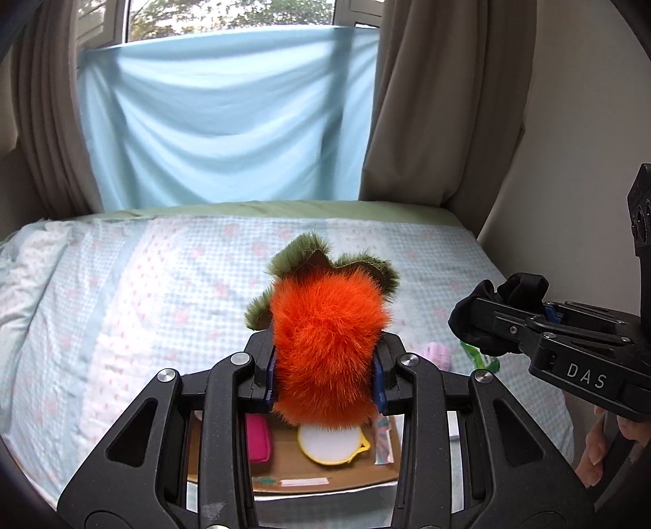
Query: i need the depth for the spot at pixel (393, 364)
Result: about 78 millimeters
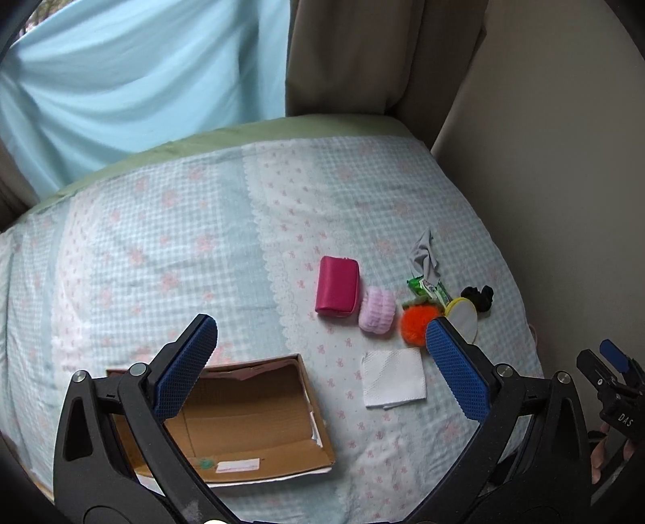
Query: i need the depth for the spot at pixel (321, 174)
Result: about 577 millimeters
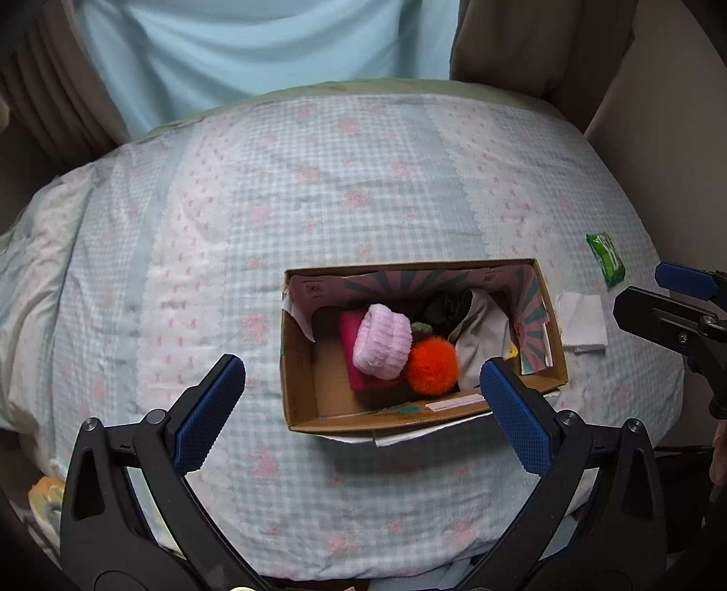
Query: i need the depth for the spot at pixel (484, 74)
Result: about 650 millimeters
